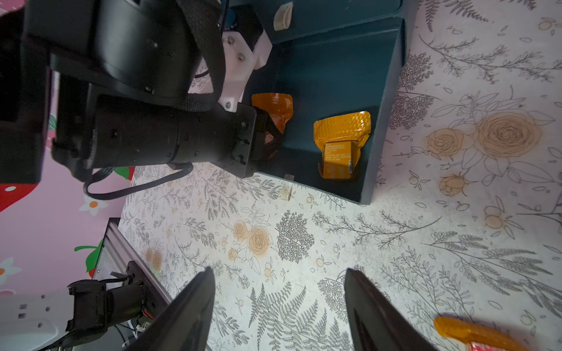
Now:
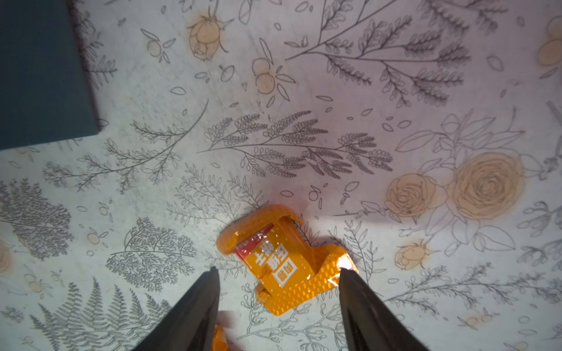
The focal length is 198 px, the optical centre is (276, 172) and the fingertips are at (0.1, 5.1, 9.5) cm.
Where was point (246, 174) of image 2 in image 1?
[457, 273]
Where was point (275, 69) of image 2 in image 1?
[505, 216]
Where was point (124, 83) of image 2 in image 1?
[386, 191]
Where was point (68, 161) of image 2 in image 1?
[330, 215]
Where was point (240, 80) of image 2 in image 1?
[472, 214]
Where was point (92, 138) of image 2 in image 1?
[351, 209]
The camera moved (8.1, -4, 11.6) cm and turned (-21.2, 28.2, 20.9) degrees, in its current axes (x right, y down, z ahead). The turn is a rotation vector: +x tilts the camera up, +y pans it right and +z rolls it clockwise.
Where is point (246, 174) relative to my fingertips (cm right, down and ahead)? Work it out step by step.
In image 1: (457, 273)
Lens distortion: small
Without the rotation = (457, 273) rotated by (21.2, -28.2, -20.9) degrees = (327, 144)
Shift in x = 327 - 246 = 81 px
Pixels from centre = 327 - 276 = 51 px
Depth = (focal length × move right - pixels from centre × move ahead) / shift = (198 × 8.1 - 51 × 11.6) / 81 = (1603.8 - 591.6) / 81 = 1012.2 / 81 = 12.5 cm
Right of the camera = (x - centre x) × depth / focal length = (246 - 276) × 12.5 / 198 = -1.9 cm
Down from the camera = (y - centre y) × depth / focal length = (174 - 172) × 12.5 / 198 = 0.1 cm
Offset = (right, down, depth) - fingertips = (-1.9, 0.1, 12.5) - (0.1, 5.1, 9.5) = (-2.0, -5.0, 3.0) cm
Would closing now pinch that exact spot? no
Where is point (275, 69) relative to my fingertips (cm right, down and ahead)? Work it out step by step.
In image 1: (505, 216)
Lens distortion: small
Without the rotation = (505, 216) rotated by (21.2, -28.2, -20.9) degrees = (347, 92)
Shift in x = 347 - 275 = 72 px
Pixels from centre = 347 - 276 = 71 px
Depth = (focal length × move right - pixels from centre × move ahead) / shift = (198 × 8.1 - 71 × 11.6) / 72 = (1603.8 - 823.6) / 72 = 780.2 / 72 = 10.8 cm
Right of the camera ≈ -0.1 cm
Down from the camera ≈ -5.2 cm
Offset = (right, down, depth) - fingertips = (-0.1, -5.2, 10.8) - (0.1, 5.1, 9.5) = (-0.2, -10.3, 1.3) cm
Would closing now pinch that exact spot? no
